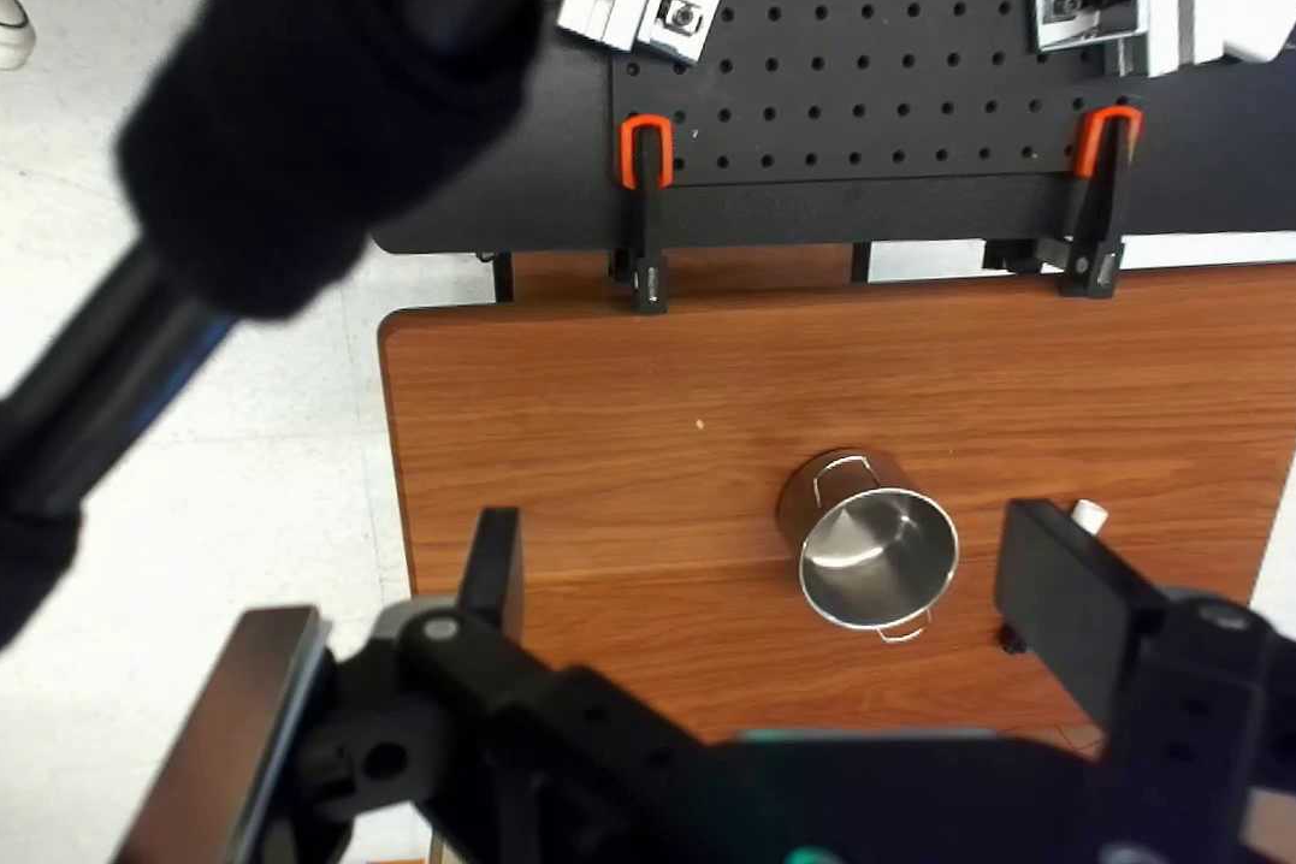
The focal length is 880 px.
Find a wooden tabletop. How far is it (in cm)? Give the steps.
Location: (587, 420)
Edge pixels: (397, 485), (1278, 505)
Size in pixels = √((1278 − 397)² + (505 − 485)²) = 881 px
Actual size ≈ 60.6 cm
Distance from the camera = focal length × actual size ÷ size in pixels = 880 × 60.6 ÷ 881 = 60.5 cm
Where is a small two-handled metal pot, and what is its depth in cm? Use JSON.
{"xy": [880, 560], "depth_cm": 59.2}
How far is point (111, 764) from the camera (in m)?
1.606
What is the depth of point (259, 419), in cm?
136.4
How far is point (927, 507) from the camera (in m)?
0.538
